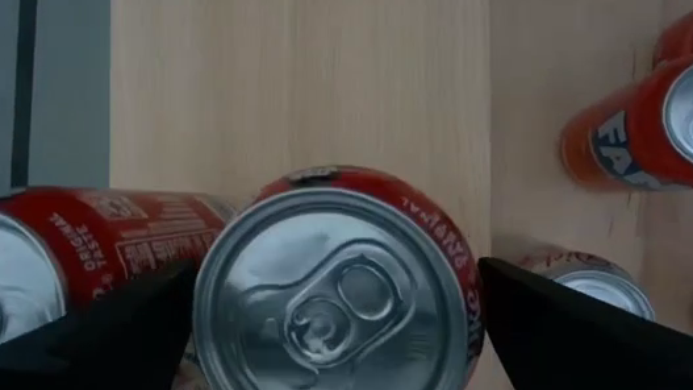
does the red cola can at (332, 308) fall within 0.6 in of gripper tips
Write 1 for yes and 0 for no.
0
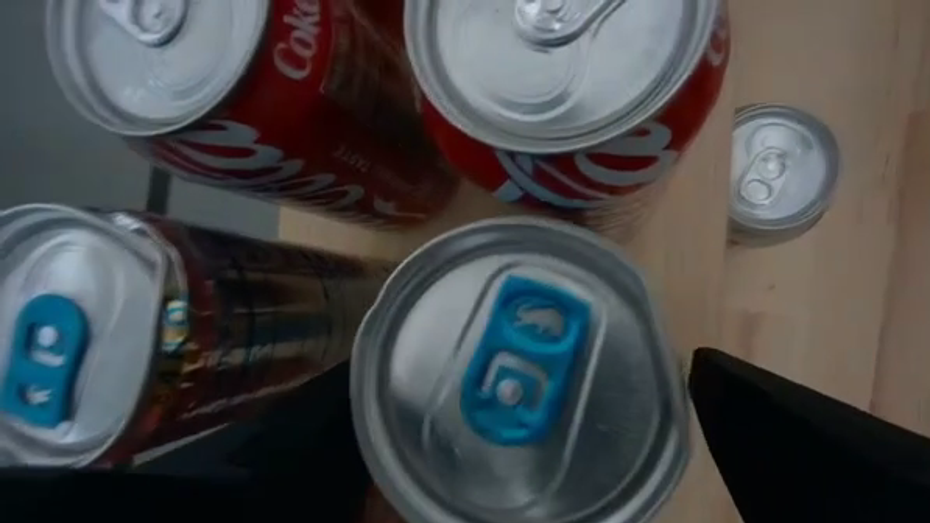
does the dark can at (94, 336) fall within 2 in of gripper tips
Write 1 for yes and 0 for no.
0
